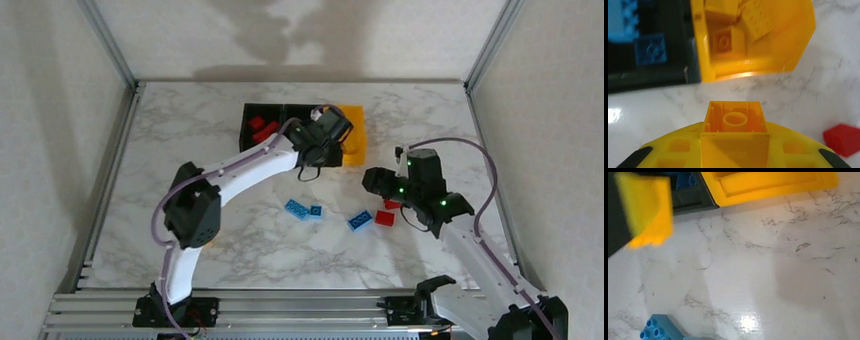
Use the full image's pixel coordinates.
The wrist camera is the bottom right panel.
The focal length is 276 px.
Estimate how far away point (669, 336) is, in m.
0.291
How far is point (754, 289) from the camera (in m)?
0.271
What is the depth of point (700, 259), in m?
0.317
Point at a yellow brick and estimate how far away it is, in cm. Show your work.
Position in the image: (645, 209)
Endpoints: (642, 176), (650, 244)
Size in the image = sqrt((650 - 642)^2 + (244 - 176)^2) = 68 px
Real size: about 3.9 cm
Depth = focal length * real size / size in the image = 276 * 3.9 / 68 = 15.8 cm
